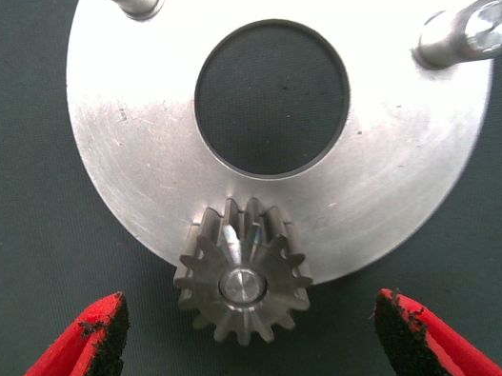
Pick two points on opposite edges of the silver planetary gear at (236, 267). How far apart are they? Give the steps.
True size ≈ 4.6 cm
Opposite edges: (214, 209), (263, 338)
Size in pixels = √((263 − 214)² + (338 − 209)²) = 138 px
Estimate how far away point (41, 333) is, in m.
0.161
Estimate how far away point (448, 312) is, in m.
0.147
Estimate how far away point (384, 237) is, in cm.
13.1
